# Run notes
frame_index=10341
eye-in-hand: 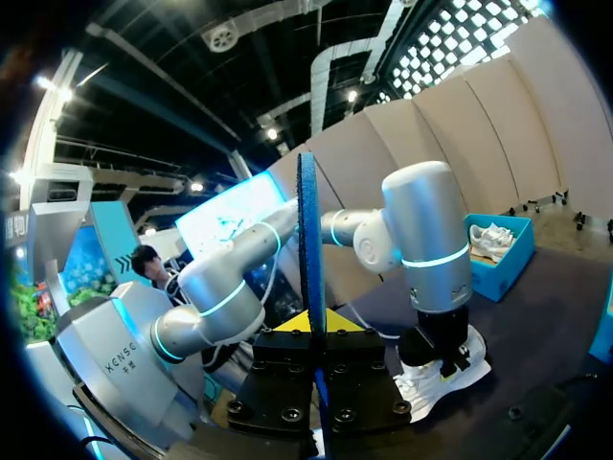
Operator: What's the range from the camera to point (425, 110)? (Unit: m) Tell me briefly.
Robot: The camera is 1.76 m from point (425, 110).
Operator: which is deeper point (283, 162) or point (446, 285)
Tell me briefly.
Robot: It would be point (283, 162).
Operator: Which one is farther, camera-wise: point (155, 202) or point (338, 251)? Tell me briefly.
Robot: I'd go with point (155, 202).
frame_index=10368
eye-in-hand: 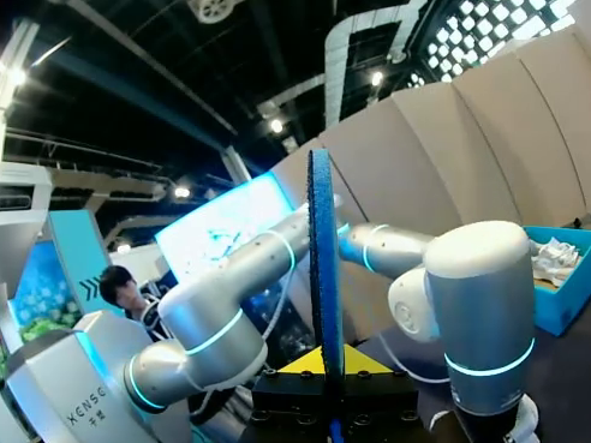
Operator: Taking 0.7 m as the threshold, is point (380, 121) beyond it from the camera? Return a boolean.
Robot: true
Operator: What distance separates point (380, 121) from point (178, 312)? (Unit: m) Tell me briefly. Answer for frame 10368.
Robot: Roughly 1.91 m in a straight line.
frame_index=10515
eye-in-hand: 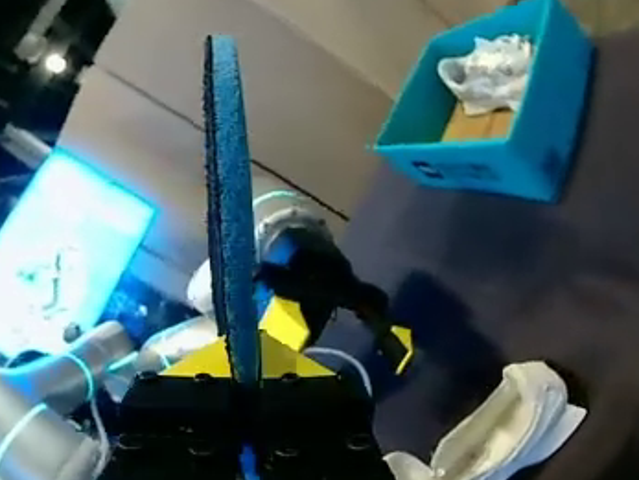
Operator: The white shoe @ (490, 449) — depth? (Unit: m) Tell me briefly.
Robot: About 0.37 m.
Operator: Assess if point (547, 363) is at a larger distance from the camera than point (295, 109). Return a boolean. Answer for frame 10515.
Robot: false
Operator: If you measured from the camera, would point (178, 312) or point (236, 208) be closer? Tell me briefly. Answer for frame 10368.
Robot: Point (178, 312) is nearer.
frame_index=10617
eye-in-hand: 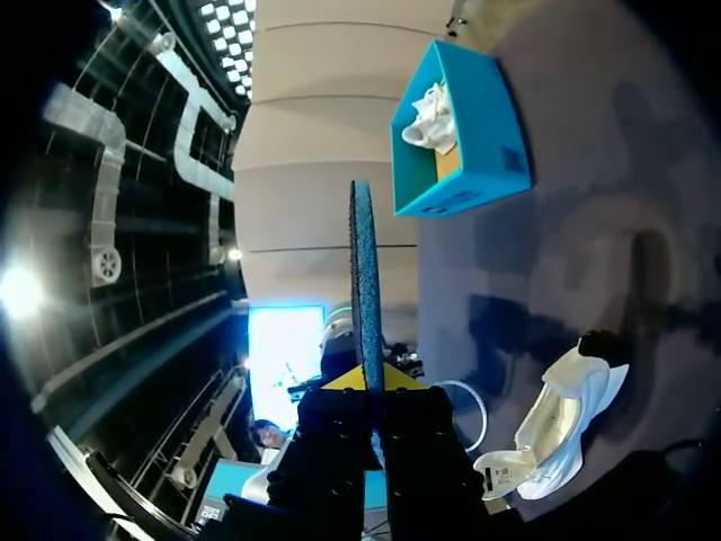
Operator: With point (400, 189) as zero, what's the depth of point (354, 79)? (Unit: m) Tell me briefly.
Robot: 0.88 m, approximately.
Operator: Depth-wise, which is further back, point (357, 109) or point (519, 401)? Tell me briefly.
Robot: point (357, 109)
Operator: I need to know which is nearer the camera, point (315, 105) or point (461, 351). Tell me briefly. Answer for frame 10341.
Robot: Point (461, 351) is closer to the camera.
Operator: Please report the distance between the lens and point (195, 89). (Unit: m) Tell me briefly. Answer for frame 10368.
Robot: I'd estimate 4.26 m.
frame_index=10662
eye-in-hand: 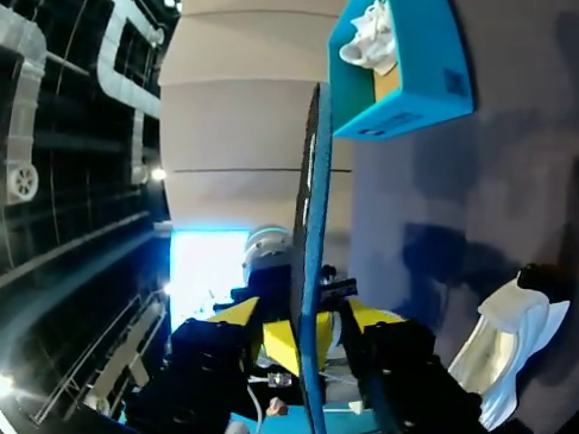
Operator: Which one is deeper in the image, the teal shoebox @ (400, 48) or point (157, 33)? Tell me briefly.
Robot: Point (157, 33), I'd say.
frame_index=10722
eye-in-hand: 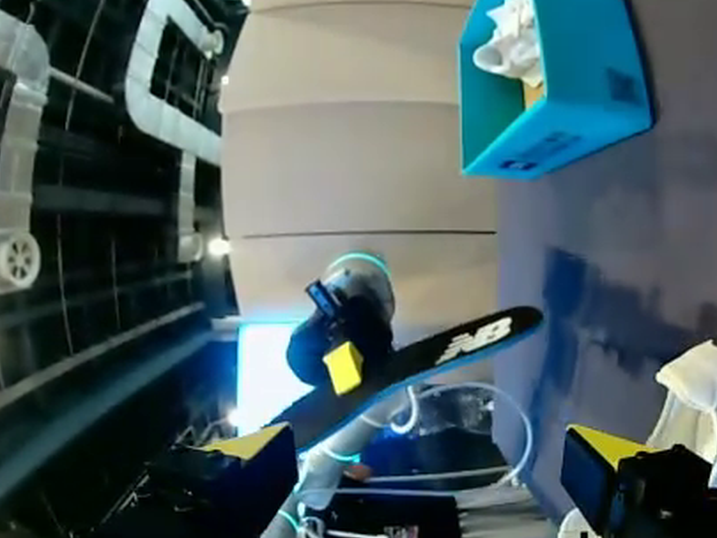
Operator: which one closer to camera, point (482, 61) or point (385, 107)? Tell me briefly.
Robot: Point (482, 61) is in front.
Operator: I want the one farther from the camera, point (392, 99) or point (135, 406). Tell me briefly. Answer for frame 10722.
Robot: The more distant is point (135, 406).
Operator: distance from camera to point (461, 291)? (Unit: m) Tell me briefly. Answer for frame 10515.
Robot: 0.58 m.
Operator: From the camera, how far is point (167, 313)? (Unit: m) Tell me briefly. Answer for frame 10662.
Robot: It's 6.15 m away.
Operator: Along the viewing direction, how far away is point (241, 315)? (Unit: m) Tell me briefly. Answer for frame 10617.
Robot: Its depth is about 5.94 m.
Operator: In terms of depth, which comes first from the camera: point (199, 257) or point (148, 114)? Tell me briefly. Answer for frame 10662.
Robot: It's point (199, 257).
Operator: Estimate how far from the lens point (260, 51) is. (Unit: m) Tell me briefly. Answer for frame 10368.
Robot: Estimated at 4.06 m.
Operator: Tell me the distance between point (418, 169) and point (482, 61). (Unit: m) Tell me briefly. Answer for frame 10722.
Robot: About 1.24 m, straight-line.
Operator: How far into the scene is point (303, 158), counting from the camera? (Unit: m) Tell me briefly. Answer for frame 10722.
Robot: Its depth is about 1.82 m.
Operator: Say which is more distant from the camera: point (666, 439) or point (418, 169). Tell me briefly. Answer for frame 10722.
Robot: That's point (418, 169).
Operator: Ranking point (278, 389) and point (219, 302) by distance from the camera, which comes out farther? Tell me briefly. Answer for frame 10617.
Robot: Looks like point (219, 302).
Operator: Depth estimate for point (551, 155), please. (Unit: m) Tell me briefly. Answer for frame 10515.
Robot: Roughly 0.47 m from the viewpoint.
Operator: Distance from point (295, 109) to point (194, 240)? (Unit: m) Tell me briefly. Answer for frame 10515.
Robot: Approximately 0.87 m.
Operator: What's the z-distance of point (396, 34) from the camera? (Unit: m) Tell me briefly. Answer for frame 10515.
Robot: 1.89 m or so.
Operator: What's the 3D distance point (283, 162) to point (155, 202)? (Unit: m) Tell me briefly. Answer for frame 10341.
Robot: About 5.16 m apart.
